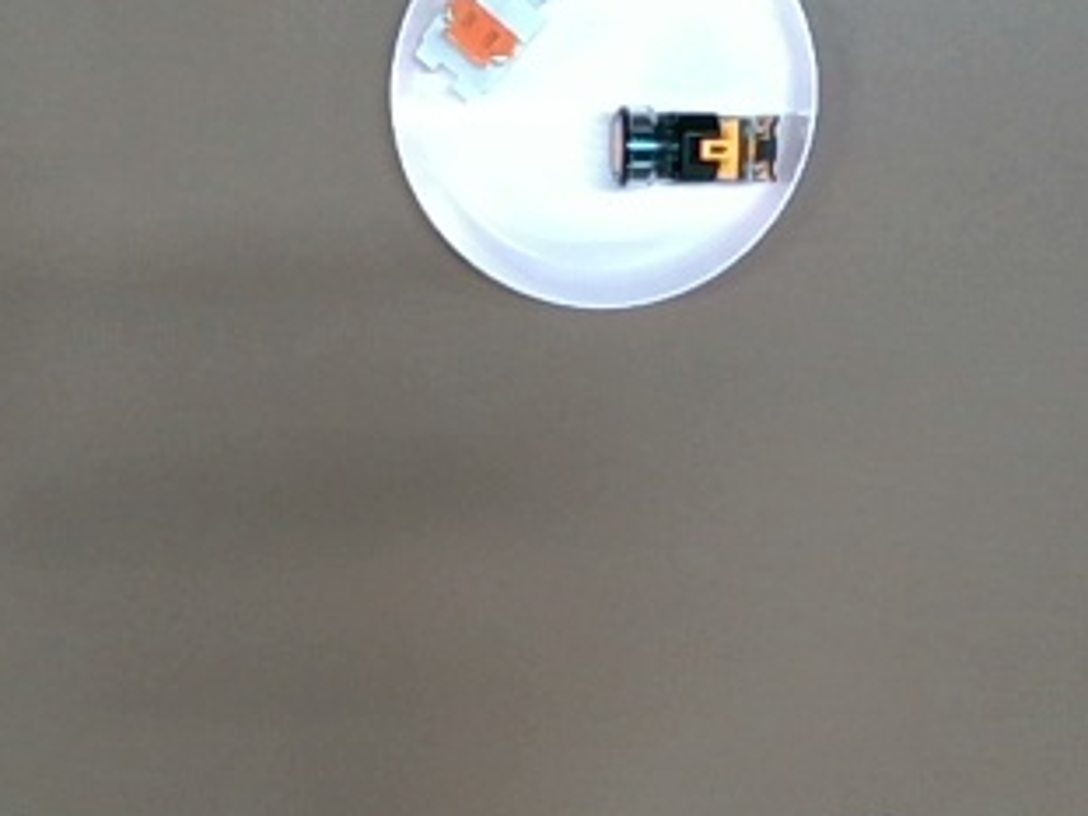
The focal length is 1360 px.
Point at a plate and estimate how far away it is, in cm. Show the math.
Pixel: (673, 15)
Edges: (390, 92), (816, 92)
Apparent span = 816 − 390 = 426 px
True span ≈ 18.7 cm
Distance = focal length × true span / apparent span = 1360 × 18.7 / 426 = 59.7 cm
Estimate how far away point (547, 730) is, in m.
0.668
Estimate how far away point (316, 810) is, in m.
0.685
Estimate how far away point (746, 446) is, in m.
0.632
